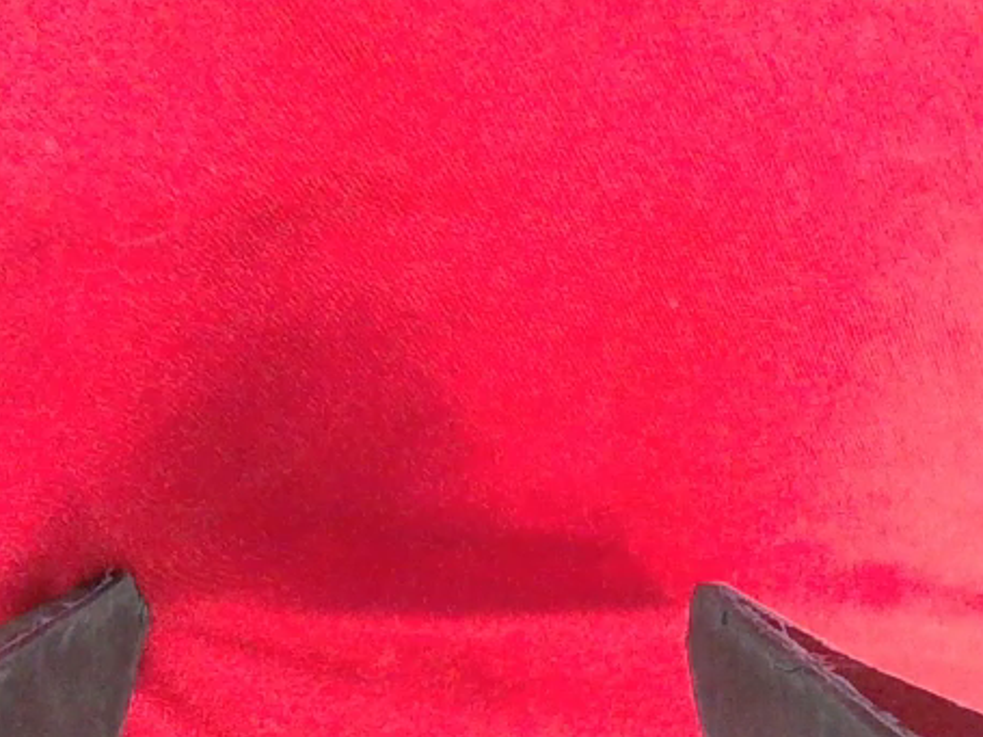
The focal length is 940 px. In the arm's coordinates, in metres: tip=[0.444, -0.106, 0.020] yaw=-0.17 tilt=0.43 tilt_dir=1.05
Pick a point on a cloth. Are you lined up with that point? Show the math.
Cloth: at (431, 303)
Going straight down, the gripper lands at: (409, 599)
Offset right in the picture ≈ 0.003 m
Offset up in the picture ≈ 0.048 m
Picture right, in the arm's axes = (cos(yaw), sin(yaw)) = (cos(-0.17), sin(-0.17)) = (0.986, -0.169)
Picture up, in the arm's axes = (-sin(yaw), cos(yaw)) = (0.169, 0.986)
Move = offset right × picture right + offset up × picture up = 0.003 × (0.986, -0.169) + 0.048 × (0.169, 0.986) = (0.011, 0.047) m
Goal = tip + move = (0.444, -0.106) + (0.011, 0.047) = (0.455, -0.059) m
Distance to move = √(0.011² + 0.047²) = 0.048 m
Lined up (within 0.02 m)? 0.048 ≥ 0.02, so no
